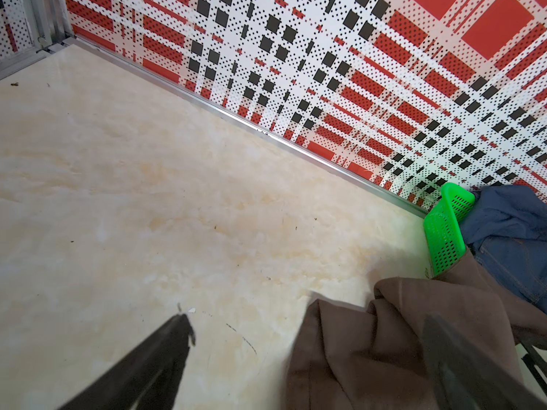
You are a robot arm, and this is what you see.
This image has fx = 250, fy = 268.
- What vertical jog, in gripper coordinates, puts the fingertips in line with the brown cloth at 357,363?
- For the arm to point straight at the brown cloth at 357,363, its up/down shift in the gripper's frame is 24.7 centimetres down.
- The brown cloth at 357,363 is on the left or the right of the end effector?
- With respect to the fingers, the brown cloth at 357,363 is located on the right.
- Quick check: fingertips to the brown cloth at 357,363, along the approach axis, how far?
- The fingertips would draw even with the brown cloth at 357,363 after a forward move of 12.8 centimetres.
